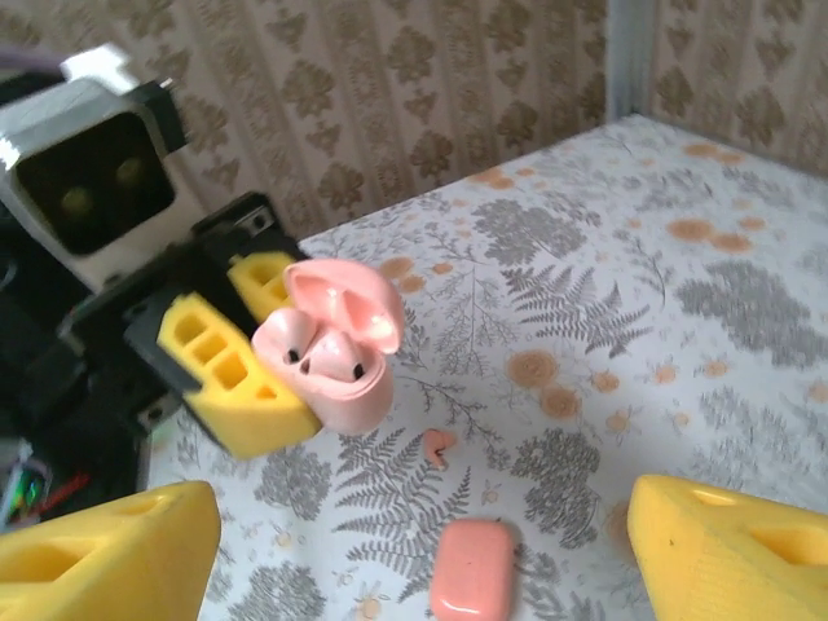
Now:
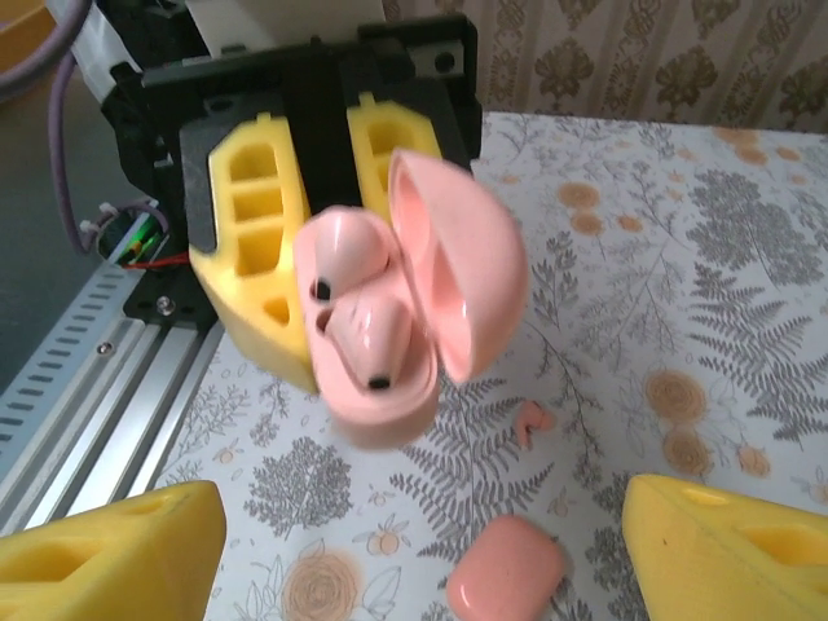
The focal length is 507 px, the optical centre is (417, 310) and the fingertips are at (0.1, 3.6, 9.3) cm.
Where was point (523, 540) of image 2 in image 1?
[469, 532]
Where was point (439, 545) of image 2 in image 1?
[412, 583]
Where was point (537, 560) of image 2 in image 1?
[490, 542]
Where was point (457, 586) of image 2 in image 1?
[438, 600]
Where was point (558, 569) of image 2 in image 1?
[510, 540]
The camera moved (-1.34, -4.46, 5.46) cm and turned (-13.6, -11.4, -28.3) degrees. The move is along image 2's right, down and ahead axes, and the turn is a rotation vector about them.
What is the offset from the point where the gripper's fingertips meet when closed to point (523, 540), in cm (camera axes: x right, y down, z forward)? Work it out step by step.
Same point in image 1: (469, 532)
Lens distortion: small
Corrected for the turn = (469, 532) rotated by (13.6, 11.4, 28.3) degrees = (484, 429)
Parallax in y = 429 − 540 = -111 px
Pixels from centre = 429 − 310 = 119 px
Depth = (focal length × move down − pixels from centre × move ahead) ÷ parallax = (507 × (-4.46) − 119 × 5.46) ÷ (-111) = (-2261.22 − 649.74) ÷ (-111) = -2910.96 ÷ (-111) = 26.2 cm
Right of the camera = (x − centre x) × depth ÷ focal length = (523 − 417) × 26.2 ÷ 507 = 5.5 cm
Down from the camera = (y − centre y) × depth ÷ focal length = (540 − 310) × 26.2 ÷ 507 = 11.9 cm
From the fingertips = (right, down, depth) − fingertips = (5.5, 11.9, 26.2) − (0.1, 3.6, 9.3) = (5.4, 8.3, 16.9) cm
Would closing now pinch that exact spot? no
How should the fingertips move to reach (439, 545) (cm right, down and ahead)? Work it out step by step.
Same point in image 1: (412, 583)
Lens distortion: small
Corrected for the turn = (412, 583) rotated by (13.6, 11.4, 28.3) degrees = (416, 438)
Parallax in y = 438 − 545 = -107 px
Pixels from centre = 438 − 310 = 128 px
Depth = (focal length × move down − pixels from centre × move ahead) ÷ parallax = (507 × (-4.46) − 128 × 5.46) ÷ (-107) = (-2261.22 − 698.88) ÷ (-107) = -2960.1 ÷ (-107) = 27.7 cm
Right of the camera = (x − centre x) × depth ÷ focal length = (439 − 417) × 27.7 ÷ 507 = 1.2 cm
Down from the camera = (y − centre y) × depth ÷ focal length = (545 − 310) × 27.7 ÷ 507 = 12.8 cm
From the fingertips = (right, down, depth) − fingertips = (1.2, 12.8, 27.7) − (0.1, 3.6, 9.3) = (1.1, 9.2, 18.4) cm
Would closing now pinch that exact spot? no
